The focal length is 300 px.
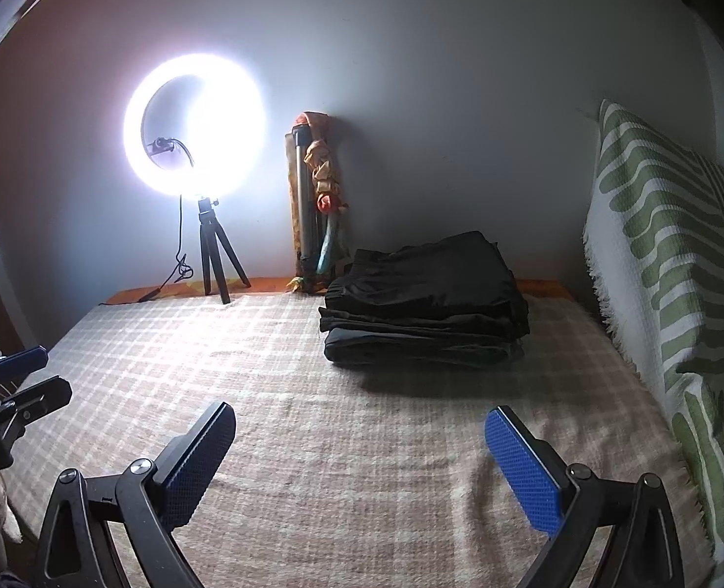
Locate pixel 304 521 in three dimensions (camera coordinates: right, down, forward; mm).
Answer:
(-50, 196, 205)

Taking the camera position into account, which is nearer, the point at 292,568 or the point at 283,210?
the point at 292,568

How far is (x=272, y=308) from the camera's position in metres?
0.519

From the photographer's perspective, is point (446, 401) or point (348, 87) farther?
point (348, 87)

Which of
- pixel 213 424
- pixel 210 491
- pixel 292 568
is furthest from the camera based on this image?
pixel 210 491

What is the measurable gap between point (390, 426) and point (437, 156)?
0.448 metres

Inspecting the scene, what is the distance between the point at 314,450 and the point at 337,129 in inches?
19.64

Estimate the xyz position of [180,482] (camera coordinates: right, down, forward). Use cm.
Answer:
(-5.0, 5.0, 6.0)

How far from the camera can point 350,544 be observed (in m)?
0.186

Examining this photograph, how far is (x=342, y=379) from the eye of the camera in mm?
362

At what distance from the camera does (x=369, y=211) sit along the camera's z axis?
1.836 feet

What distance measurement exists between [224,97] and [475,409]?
0.637m

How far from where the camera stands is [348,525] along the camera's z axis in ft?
0.662

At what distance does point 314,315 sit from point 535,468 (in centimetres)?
44.9

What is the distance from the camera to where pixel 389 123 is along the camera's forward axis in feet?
1.558

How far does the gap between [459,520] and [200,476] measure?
23.1 centimetres

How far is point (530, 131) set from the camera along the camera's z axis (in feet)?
1.460

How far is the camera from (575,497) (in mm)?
49

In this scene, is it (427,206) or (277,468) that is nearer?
(277,468)

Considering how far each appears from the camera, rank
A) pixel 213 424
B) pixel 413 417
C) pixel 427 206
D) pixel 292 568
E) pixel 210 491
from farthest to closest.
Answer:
1. pixel 427 206
2. pixel 413 417
3. pixel 210 491
4. pixel 292 568
5. pixel 213 424

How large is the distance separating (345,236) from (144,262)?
536 mm

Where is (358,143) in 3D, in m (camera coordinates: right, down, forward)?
(-0.006, -0.270, 0.498)

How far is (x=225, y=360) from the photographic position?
1.315 feet
